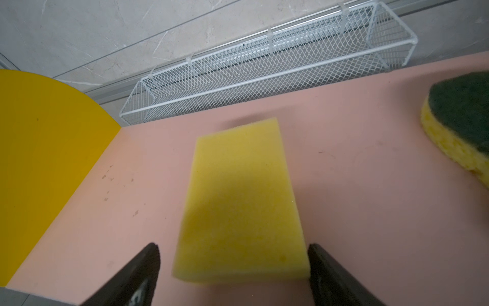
> How much distance separates the camera from the plain yellow sponge at column 238, row 201 (centimetres)? Digits only.
9.8
> How wide does the hand have to open to take the plain yellow sponge at column 238, row 201 (centimetres)? Digits only.
6.5
